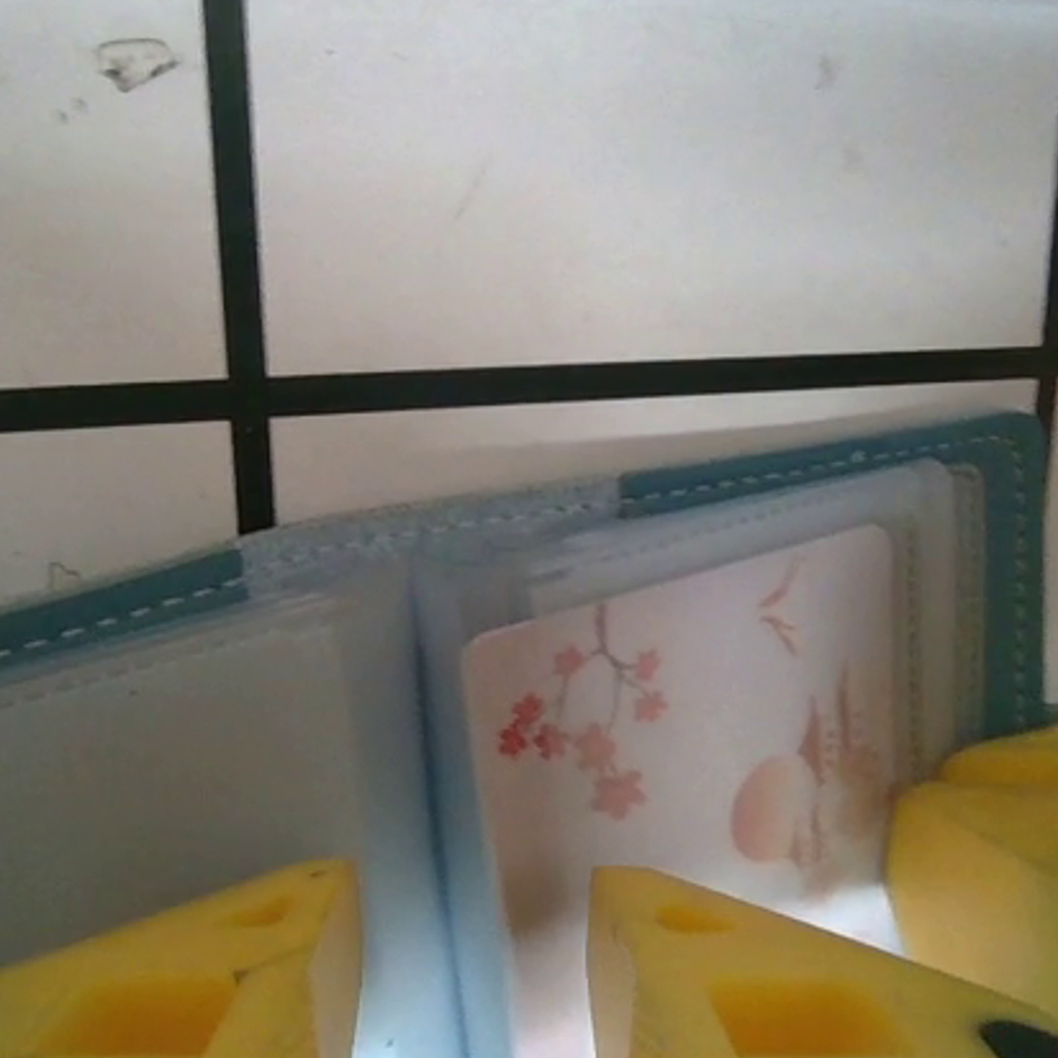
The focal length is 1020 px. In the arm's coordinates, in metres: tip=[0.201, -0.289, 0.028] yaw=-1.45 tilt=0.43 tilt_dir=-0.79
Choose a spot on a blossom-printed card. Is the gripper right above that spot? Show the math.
Blossom-printed card: at (722, 720)
Going straight down, the gripper lands at: (441, 862)
Gap right in the image ≈ 0.033 m
Gap up in the image ≈ 0.011 m
Image right, in the arm's axes = (cos(yaw), sin(yaw)) = (cos(-1.45), sin(-1.45)) = (0.121, -0.993)
Image up, in the arm's axes = (-sin(yaw), cos(yaw)) = (0.993, 0.121)
Move = gap right × image right + gap up × image up = 0.033 × (0.121, -0.993) + 0.011 × (0.993, 0.121) = (0.015, -0.031) m
Target = tip + move = (0.201, -0.289) + (0.015, -0.031) = (0.216, -0.320) m
Length of the move = √(0.015² + (-0.031)²) = 0.034 m
Lined up (within 0.02 m)? 0.034 ≥ 0.02, so no
